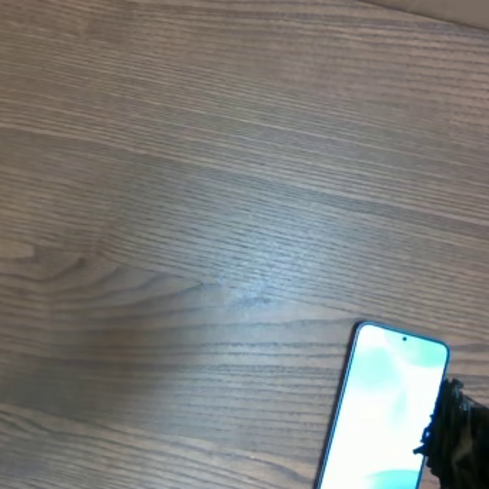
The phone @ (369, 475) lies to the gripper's right.
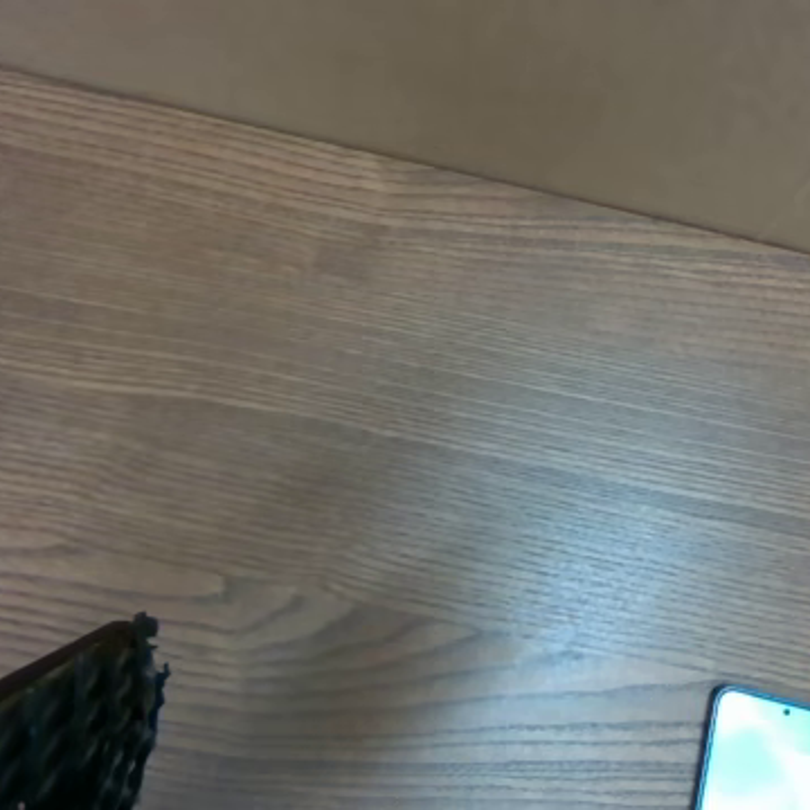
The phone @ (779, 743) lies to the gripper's right.
